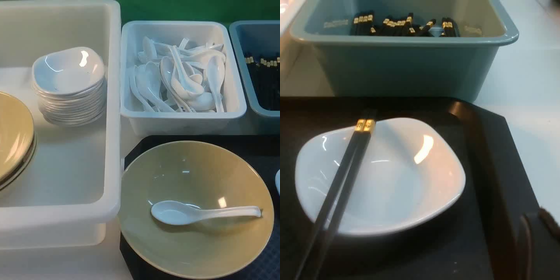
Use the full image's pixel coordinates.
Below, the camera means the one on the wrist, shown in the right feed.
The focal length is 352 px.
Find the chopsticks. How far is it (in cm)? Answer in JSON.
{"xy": [347, 171], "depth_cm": 28.4}
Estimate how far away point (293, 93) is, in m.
0.420
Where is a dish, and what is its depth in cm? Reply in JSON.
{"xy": [408, 182], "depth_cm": 31.0}
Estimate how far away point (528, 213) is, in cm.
25.6
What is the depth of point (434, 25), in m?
0.597
